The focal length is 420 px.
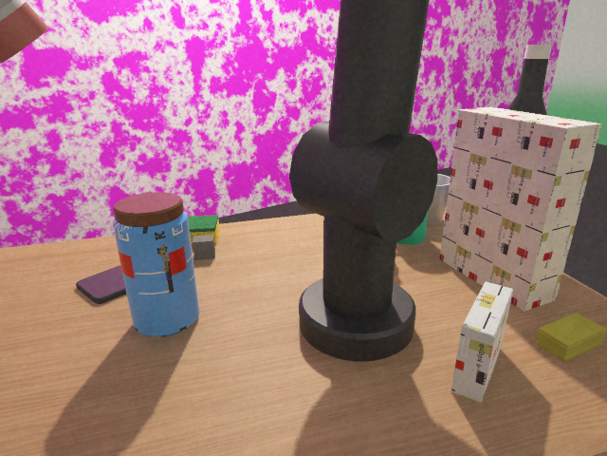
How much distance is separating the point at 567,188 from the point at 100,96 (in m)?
2.44

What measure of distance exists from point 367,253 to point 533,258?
0.22 m

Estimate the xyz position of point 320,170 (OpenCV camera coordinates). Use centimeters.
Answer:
(1.6, -5.4, 39.9)

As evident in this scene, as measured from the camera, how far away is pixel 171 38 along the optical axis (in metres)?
2.44

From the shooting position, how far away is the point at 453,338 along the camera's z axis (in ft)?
1.54

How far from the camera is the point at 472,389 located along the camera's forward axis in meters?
0.38

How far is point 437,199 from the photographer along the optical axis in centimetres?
73.8

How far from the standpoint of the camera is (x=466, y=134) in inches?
21.74

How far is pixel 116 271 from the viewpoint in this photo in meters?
0.61

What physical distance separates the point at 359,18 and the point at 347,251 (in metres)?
0.21

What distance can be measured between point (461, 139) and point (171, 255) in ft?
1.29

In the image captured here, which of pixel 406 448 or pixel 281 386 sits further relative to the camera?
pixel 281 386

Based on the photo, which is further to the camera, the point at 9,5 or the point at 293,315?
the point at 293,315

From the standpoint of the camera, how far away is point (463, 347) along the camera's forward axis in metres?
0.37

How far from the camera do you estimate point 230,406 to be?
1.269 ft

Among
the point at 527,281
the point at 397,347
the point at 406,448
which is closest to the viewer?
the point at 406,448

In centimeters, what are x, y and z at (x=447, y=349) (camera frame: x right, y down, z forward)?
(15.5, 13.0, 45.4)
